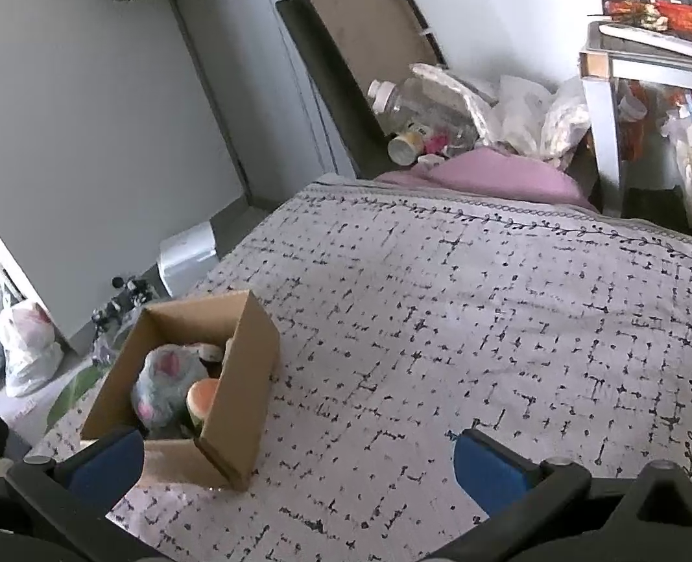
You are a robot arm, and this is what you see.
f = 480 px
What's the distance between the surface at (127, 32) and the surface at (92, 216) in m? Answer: roughly 0.63 m
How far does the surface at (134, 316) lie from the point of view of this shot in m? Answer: roughly 1.23 m
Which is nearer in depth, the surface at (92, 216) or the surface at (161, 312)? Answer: the surface at (161, 312)
